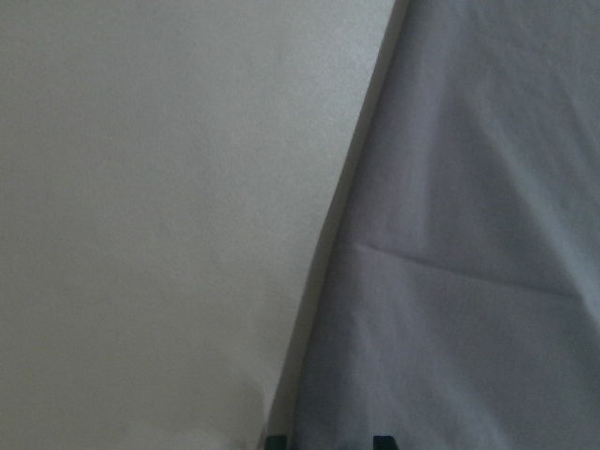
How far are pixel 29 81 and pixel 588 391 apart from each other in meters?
0.288

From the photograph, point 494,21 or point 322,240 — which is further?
point 494,21

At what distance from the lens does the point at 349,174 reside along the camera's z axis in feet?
0.586

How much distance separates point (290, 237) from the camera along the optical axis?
0.168 metres

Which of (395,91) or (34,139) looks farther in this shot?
(395,91)

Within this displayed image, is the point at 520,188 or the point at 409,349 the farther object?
the point at 520,188

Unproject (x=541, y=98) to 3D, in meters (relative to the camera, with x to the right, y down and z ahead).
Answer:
(0.123, -0.066, 0.221)

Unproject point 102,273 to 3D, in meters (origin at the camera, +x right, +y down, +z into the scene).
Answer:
(-0.065, 0.015, 0.143)

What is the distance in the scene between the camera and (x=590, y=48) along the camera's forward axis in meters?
0.238

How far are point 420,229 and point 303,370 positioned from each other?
3.06 inches

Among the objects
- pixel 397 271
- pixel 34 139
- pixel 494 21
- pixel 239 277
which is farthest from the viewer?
pixel 494 21

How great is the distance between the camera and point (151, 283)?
0.148m

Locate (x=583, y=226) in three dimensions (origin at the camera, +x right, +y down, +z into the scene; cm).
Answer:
(15.1, -0.1, 23.2)

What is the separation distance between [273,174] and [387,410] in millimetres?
106

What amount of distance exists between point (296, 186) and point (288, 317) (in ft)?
0.166

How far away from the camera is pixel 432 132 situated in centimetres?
19.4

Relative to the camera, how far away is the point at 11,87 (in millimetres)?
134

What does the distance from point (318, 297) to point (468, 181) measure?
3.55 inches

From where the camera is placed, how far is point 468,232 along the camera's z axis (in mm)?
200

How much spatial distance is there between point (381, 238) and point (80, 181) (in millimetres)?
114

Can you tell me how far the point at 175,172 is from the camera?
0.500 ft

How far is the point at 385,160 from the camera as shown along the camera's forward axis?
18.4cm

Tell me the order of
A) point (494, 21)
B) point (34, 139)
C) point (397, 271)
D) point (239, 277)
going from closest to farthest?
point (34, 139) < point (239, 277) < point (397, 271) < point (494, 21)
